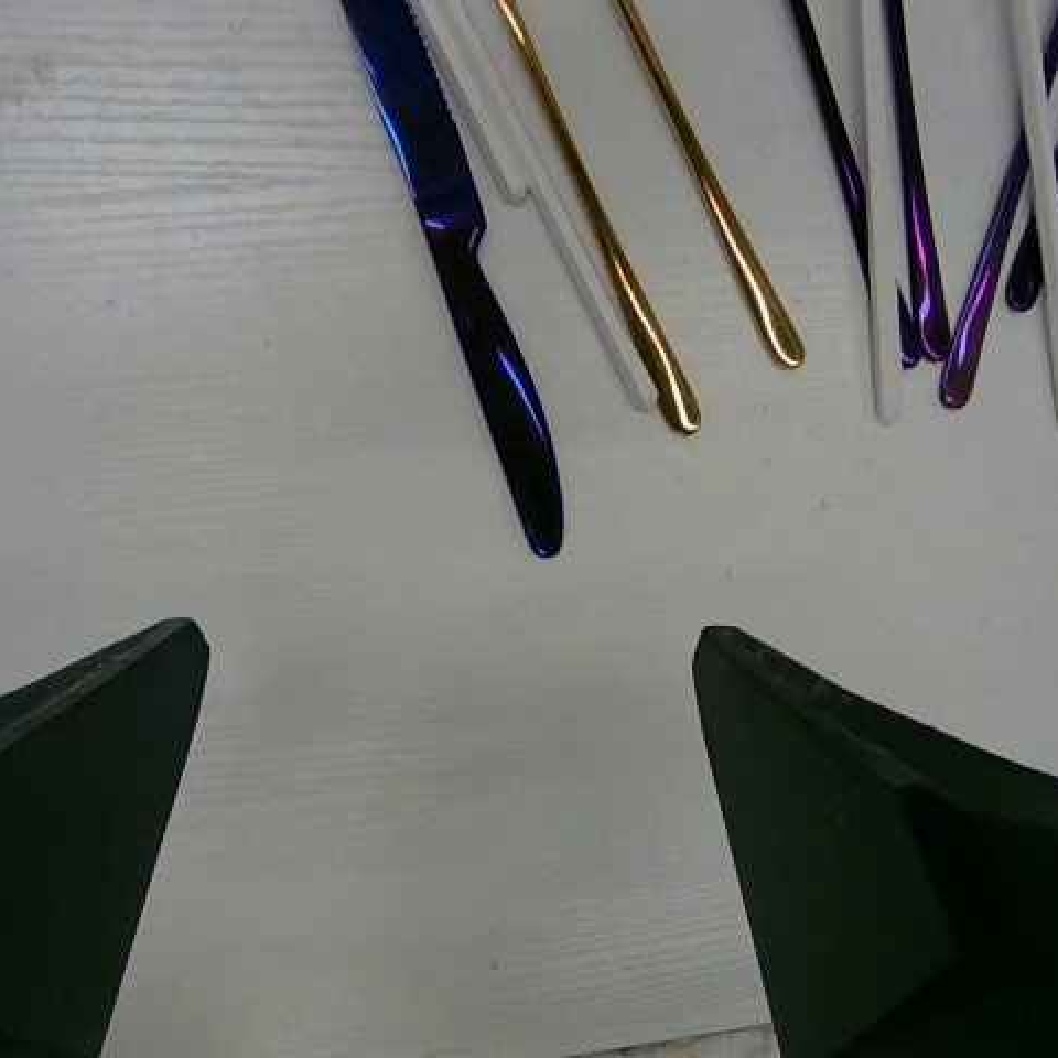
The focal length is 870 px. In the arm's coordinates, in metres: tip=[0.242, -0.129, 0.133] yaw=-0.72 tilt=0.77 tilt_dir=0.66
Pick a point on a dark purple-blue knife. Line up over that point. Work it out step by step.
Dark purple-blue knife: at (486, 331)
Spot straight below the gripper: (393, 548)
Gap right in the image ≈ 0.028 m
Gap up in the image ≈ 0.066 m
Image right, in the arm's axes = (cos(yaw), sin(yaw)) = (cos(-0.72), sin(-0.72)) = (0.752, -0.659)
Image up, in the arm's axes = (-sin(yaw), cos(yaw)) = (0.659, 0.752)
Move = gap right × image right + gap up × image up = 0.028 × (0.752, -0.659) + 0.066 × (0.659, 0.752) = (0.065, 0.031) m
New position = tip + move = (0.242, -0.129) + (0.065, 0.031) = (0.307, -0.098) m
Distance to move = √(0.065² + 0.031²) = 0.072 m
Lined up before moving (within 0.02 m)? 0.072 ≥ 0.02, so no
